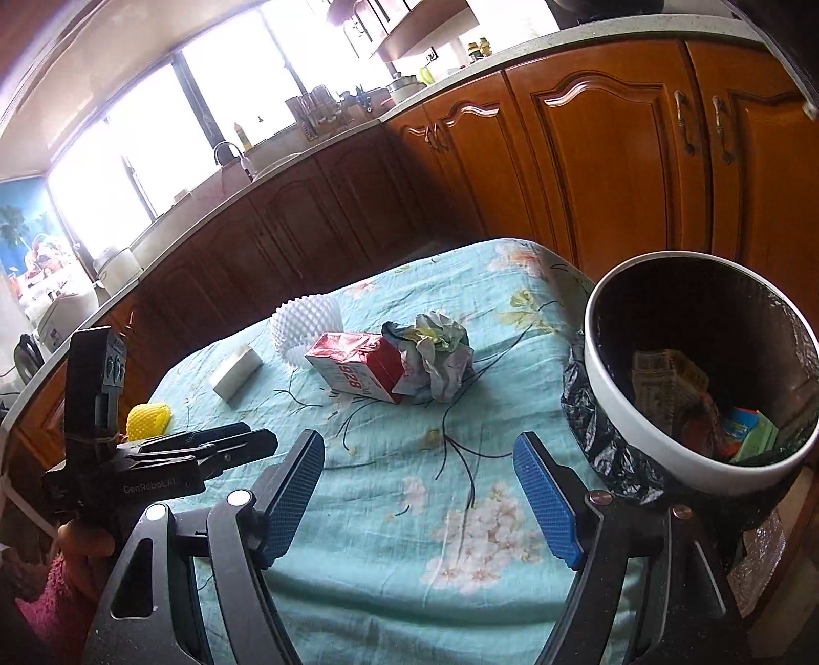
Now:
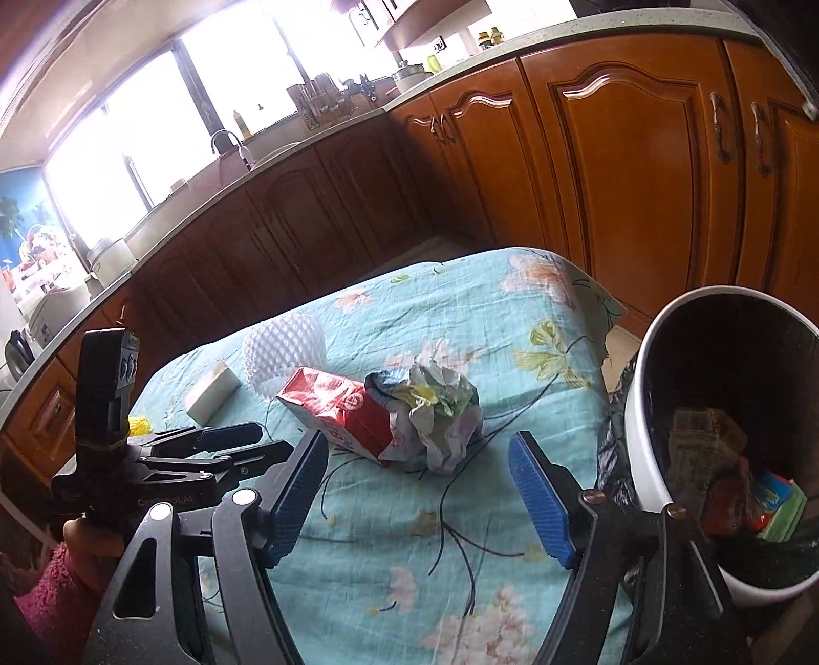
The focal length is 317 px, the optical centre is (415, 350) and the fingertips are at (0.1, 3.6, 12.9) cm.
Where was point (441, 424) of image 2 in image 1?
[441, 356]
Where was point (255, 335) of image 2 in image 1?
[283, 311]
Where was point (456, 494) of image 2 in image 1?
[455, 413]
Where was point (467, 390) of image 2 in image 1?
[458, 329]
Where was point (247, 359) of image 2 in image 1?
[275, 331]
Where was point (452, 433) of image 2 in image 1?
[449, 363]
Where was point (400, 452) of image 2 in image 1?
[410, 382]
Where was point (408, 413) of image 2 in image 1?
[415, 347]
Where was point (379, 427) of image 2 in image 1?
[392, 365]
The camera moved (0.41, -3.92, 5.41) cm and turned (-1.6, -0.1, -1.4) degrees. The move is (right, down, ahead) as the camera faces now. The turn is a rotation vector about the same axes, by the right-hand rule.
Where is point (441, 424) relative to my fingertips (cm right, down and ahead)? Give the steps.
Match in image 1: (441, 356)
Lens distortion: small
With the camera's turn undone = (441, 356) rotated by (1.6, 0.1, 1.4) degrees = (442, 348)
Disparity in y = 348 - 424 = -76 px
Pixels from centre = 348 - 350 = -2 px
Depth = (focal length · move down - pixels from centre · move ahead) / disparity = (317 · (-3.92) - (-2) · 5.41) / (-76) = (-1242.64 - (-10.82)) / (-76) = -1231.82 / (-76) = 16.2 cm
Right of the camera = (x - centre x) · depth / focal length = (441 - 415) · 16.2 / 317 = 1.3 cm
Down from the camera = (y - centre y) · depth / focal length = (424 - 350) · 16.2 / 317 = 3.8 cm
Offset = (right, down, depth) - fingertips = (1.3, 3.8, 16.2) - (0.1, 3.6, 12.9) = (1.2, 0.2, 3.3) cm
Between the fingers? no
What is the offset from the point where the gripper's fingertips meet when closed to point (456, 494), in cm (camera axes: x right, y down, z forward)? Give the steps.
Match in image 1: (455, 413)
Lens distortion: too large to triangulate
Depth ≈ 15.7 cm
Right of the camera ≈ 2.2 cm
Down from the camera ≈ 7.7 cm
Offset = (right, down, depth) - fingertips = (2.2, 7.7, 15.7) - (0.1, 3.6, 12.9) = (2.1, 4.1, 2.8) cm
Between the fingers? no
